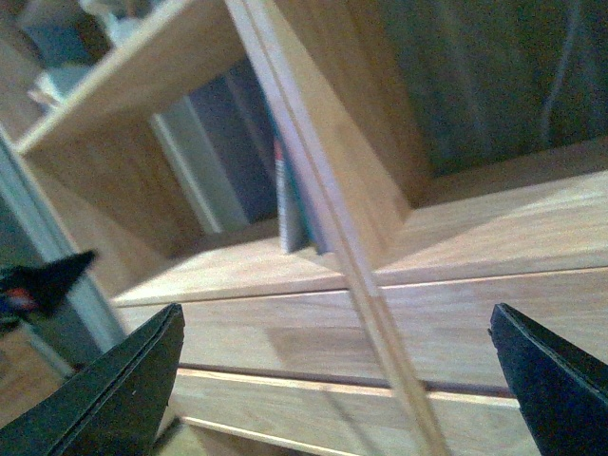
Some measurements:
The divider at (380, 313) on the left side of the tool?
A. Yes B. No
B
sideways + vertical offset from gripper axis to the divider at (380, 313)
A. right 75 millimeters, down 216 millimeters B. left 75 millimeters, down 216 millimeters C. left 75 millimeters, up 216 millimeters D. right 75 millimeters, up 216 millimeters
A
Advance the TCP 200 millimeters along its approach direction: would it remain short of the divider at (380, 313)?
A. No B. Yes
B
